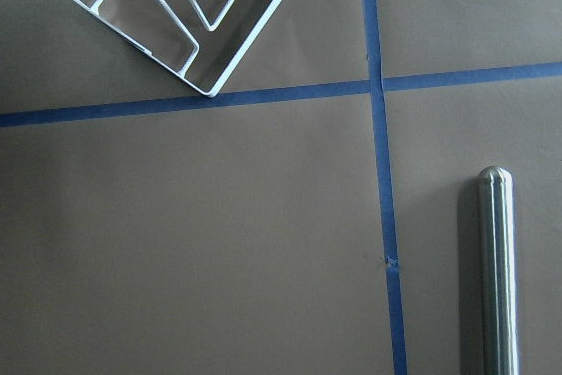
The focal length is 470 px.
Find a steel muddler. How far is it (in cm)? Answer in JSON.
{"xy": [497, 292], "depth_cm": 34.0}
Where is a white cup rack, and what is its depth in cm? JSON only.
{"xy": [161, 13], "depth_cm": 33.7}
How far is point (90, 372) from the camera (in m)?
0.348
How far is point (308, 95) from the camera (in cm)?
34.3
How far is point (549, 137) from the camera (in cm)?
34.5
